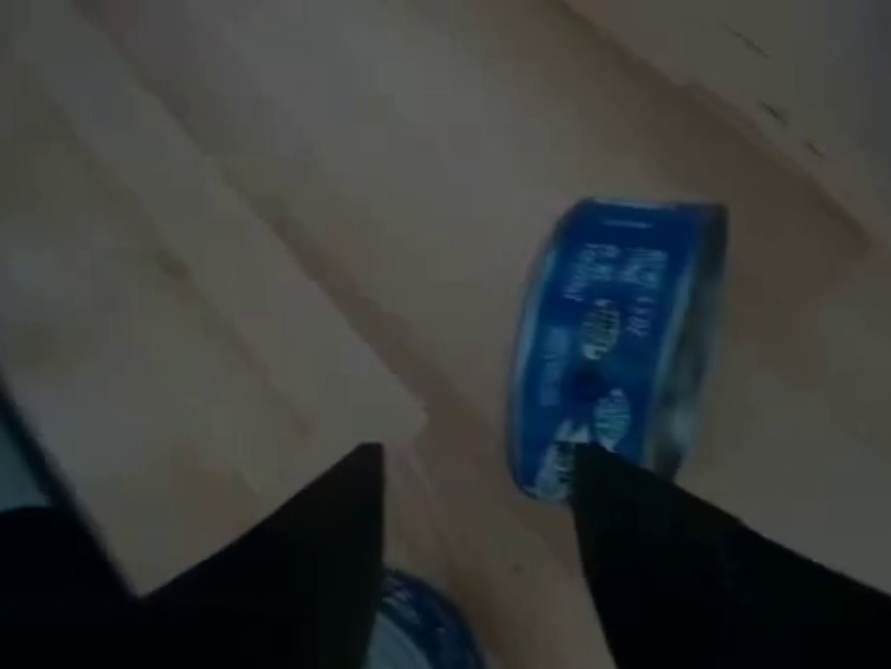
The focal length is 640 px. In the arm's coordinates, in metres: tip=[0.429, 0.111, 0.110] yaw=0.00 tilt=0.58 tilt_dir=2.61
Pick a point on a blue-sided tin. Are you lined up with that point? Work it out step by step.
Blue-sided tin: at (620, 309)
Where the gripper would land: (539, 436)
Gap right in the image ~ 0.014 m
Gap up in the image ~ 0.026 m
Image right, in the arm's axes = (cos(yaw), sin(yaw)) = (cos(0.00), sin(0.00)) = (1.000, 0.000)
Image up, in the arm's axes = (-sin(yaw), cos(yaw)) = (0.000, 1.000)
Move = gap right * image right + gap up * image up = 0.014 * (1.000, 0.000) + 0.026 * (0.000, 1.000) = (0.014, 0.026) m
New position = tip + move = (0.429, 0.111) + (0.014, 0.026) = (0.443, 0.137) m
Distance to move = sqrt(0.014**2 + 0.026**2) = 0.030 m
Lined up (within 0.02 m)? 0.030 >= 0.02, so no
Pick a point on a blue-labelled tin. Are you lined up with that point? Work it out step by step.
Blue-labelled tin: at (426, 664)
Where the gripper would land: (539, 436)
Gap right in the image ~ -0.057 m
Gap up in the image ~ -0.095 m
Image right, in the arm's axes = (cos(yaw), sin(yaw)) = (cos(0.00), sin(0.00)) = (1.000, 0.000)
Image up, in the arm's axes = (-sin(yaw), cos(yaw)) = (0.000, 1.000)
Move = gap right * image right + gap up * image up = -0.057 * (1.000, 0.000) + (-0.095) * (0.000, 1.000) = (-0.057, -0.095) m
New position = tip + move = (0.429, 0.111) + (-0.057, -0.095) = (0.372, 0.016) m
Distance to move = sqrt((-0.057)**2 + (-0.095)**2) = 0.111 m
Lined up (within 0.02 m)? 0.111 >= 0.02, so no
